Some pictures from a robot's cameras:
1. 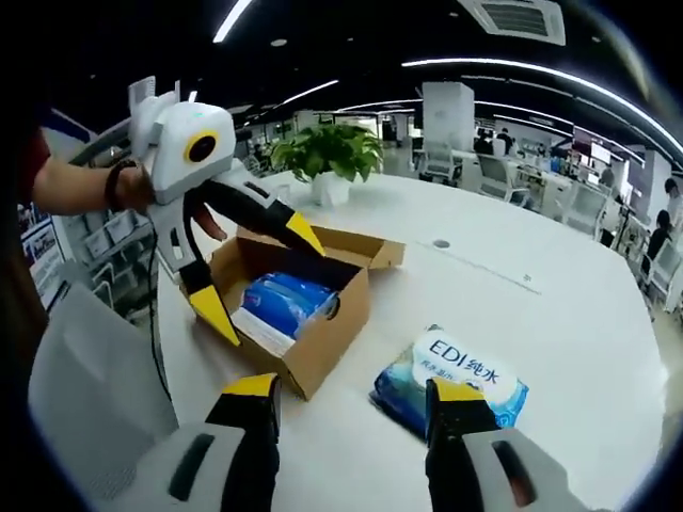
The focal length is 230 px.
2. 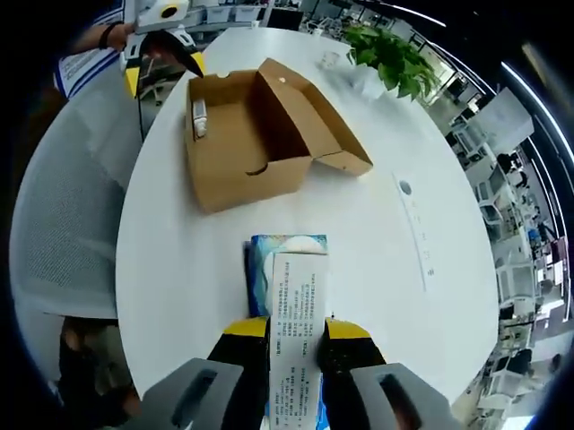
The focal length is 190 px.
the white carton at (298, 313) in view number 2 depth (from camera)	0.09 metres
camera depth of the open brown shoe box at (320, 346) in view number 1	0.22 metres
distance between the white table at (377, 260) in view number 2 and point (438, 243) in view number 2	0.22 metres
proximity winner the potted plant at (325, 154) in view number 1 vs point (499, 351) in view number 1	Point (499, 351) in view number 1
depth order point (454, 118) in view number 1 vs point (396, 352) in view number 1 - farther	Point (454, 118) in view number 1
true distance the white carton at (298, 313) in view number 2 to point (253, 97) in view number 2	0.45 metres
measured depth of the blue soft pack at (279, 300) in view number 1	0.28 metres
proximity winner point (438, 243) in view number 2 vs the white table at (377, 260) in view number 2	The white table at (377, 260) in view number 2
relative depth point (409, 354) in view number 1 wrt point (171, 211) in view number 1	0.08 metres
